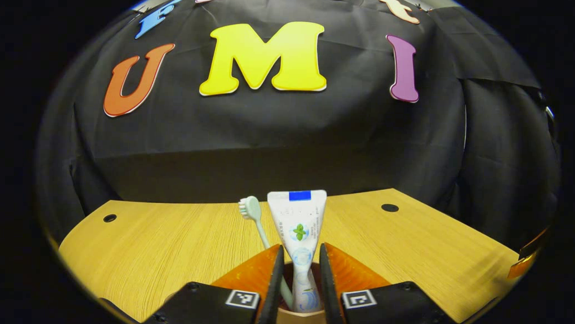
Please tell me the depth of pixel column 428, row 285 as seen from the camera. Round it. Around 0.14 m.
What distance separates pixel column 305, row 171 from the camera? Round it. Around 0.53 m.
What's the camera's distance to pixel column 405, row 127? Round it. Around 0.53 m.
What's the straight distance from pixel column 222, row 76 over to pixel column 405, row 127? Round it. Around 0.63 m.
Pixel column 304, row 294 and pixel column 222, row 76: which is further from the camera? Pixel column 222, row 76.
How far away from the viewer does pixel column 386, row 71 sit? Round it. Around 0.45 m.
Give me the range from the camera to pixel column 264, row 60. Round it. Around 0.44 m.
Compute the norm of the vector from pixel column 304, row 294 to pixel column 428, row 285. Round it. Around 0.24 m.
